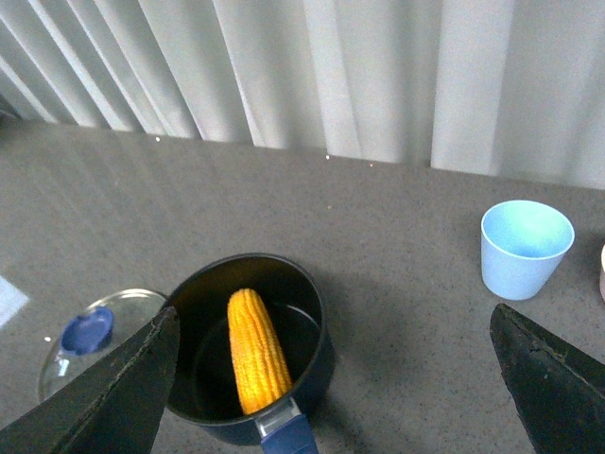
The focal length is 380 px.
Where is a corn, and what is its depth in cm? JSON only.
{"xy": [263, 380], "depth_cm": 32.0}
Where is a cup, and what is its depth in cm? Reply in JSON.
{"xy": [527, 236], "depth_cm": 37.7}
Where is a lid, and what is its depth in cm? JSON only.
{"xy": [133, 306], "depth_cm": 48.4}
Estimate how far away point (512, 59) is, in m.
0.41
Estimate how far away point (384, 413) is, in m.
0.34
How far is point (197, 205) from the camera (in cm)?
61.7
